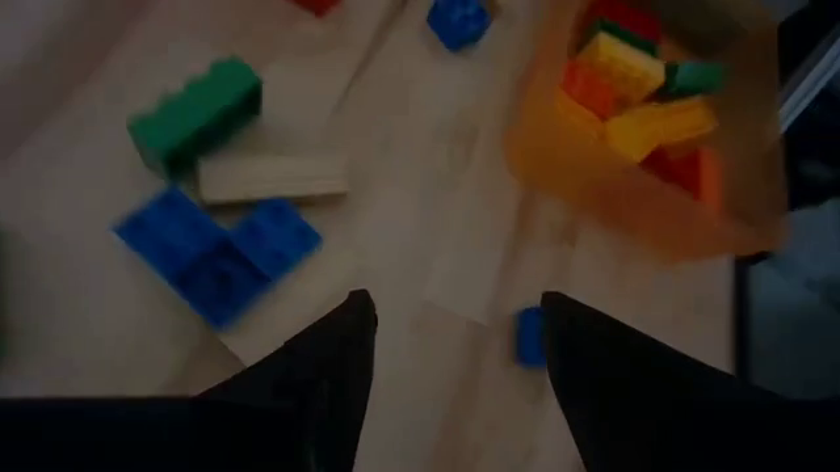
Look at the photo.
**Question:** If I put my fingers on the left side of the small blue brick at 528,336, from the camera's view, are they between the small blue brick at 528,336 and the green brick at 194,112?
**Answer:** yes

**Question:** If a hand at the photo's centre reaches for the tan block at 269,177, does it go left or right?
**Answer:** left

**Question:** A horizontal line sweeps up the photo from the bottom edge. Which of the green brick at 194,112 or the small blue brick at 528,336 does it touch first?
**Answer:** the small blue brick

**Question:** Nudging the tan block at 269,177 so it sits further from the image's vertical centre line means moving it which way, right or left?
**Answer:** left

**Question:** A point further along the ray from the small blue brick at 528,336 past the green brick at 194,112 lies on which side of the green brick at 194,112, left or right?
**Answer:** left

